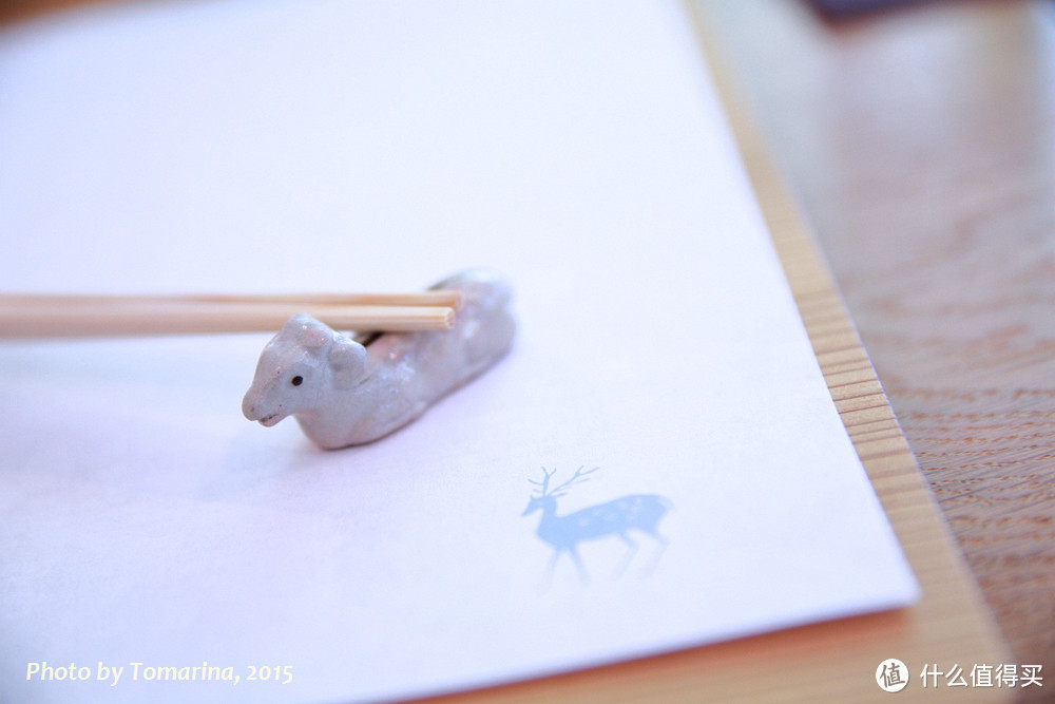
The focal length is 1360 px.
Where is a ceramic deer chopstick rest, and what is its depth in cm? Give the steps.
Pixel: (379, 368)
Edges: (244, 413), (514, 322)
Size in pixels = √((514 - 244)² + (413 - 322)²) = 285 px
Actual size ≈ 4.4 cm
Depth = focal length × actual size / size in pixels = 1360 × 4.4 / 285 = 21.0 cm
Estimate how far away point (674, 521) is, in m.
0.192
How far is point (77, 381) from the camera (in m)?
0.244
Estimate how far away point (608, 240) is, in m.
0.257
